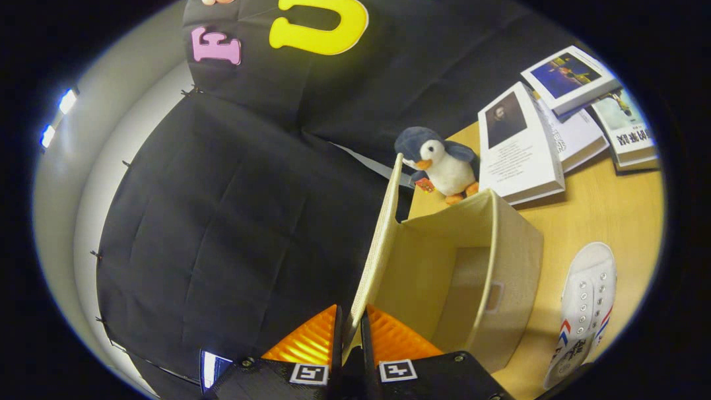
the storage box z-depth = 15.7 centimetres
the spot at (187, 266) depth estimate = 65.6 centimetres
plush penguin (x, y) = (441, 165)
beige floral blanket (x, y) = not found
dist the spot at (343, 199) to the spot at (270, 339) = 83.0 centimetres
